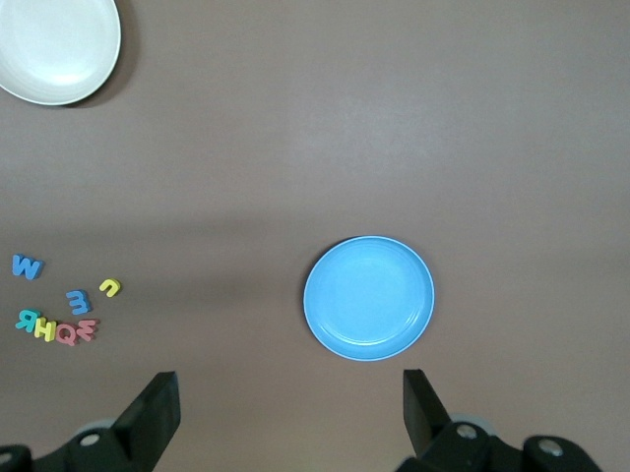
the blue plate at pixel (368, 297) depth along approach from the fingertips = 41.9 centimeters
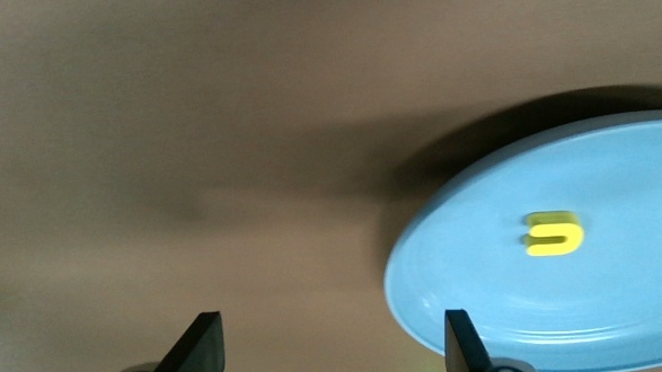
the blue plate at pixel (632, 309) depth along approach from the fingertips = 7.4 centimeters
